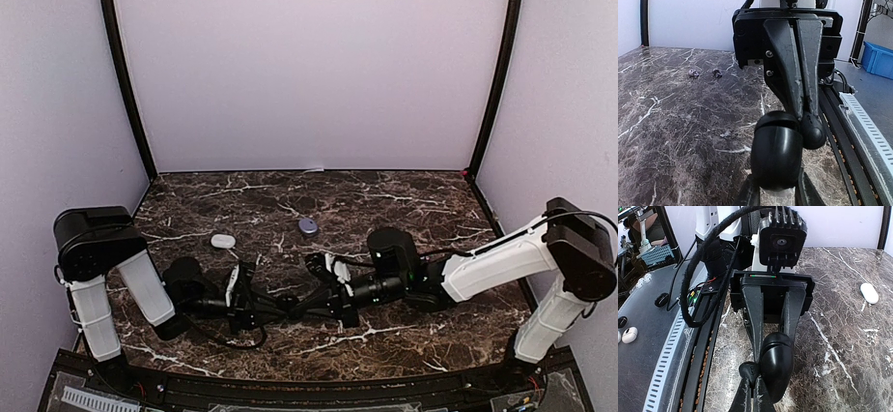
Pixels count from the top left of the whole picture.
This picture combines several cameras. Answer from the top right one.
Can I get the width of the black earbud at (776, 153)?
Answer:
approximately 2.2 cm
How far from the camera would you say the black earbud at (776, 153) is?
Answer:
approximately 6.6 cm
